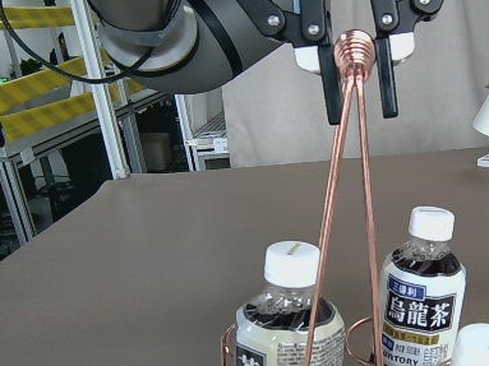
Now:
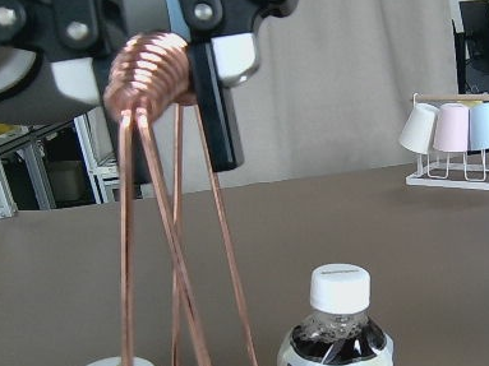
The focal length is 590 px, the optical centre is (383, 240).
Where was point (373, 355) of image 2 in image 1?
[452, 273]
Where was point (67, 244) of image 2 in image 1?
[174, 203]
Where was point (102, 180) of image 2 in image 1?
[196, 151]
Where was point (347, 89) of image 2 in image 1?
[425, 74]
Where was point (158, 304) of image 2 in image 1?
[257, 255]
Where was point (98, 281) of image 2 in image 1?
[205, 234]
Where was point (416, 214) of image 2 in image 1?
[485, 193]
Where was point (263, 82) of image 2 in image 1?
hidden
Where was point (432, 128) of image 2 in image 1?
out of view
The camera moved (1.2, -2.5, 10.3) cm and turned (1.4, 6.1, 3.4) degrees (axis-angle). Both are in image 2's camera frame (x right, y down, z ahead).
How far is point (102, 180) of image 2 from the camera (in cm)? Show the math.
Match in image 1: (196, 151)
Lens distortion: small
Corrected for the turn = (196, 151) rotated by (-1.4, -6.1, -3.4) degrees = (120, 176)
Parallax in x = 120 - 102 = 18 px
Pixels from centre = 120 - 383 = -263 px
Depth = (focal length × move right - pixels from centre × move ahead) / parallax = (590 × 1.2 - (-263) × 10.3) / 18 = (708 - (-2708.9)) / 18 = 3416.9 / 18 = 189.8 cm
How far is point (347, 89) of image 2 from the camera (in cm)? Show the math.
Match in image 1: (425, 74)
Lens distortion: small
Corrected for the turn = (425, 74) rotated by (-1.4, -6.1, -3.4) degrees = (353, 89)
Parallax in x = 353 - 347 = 6 px, too small to triangulate
Depth ≈ 191.6 cm
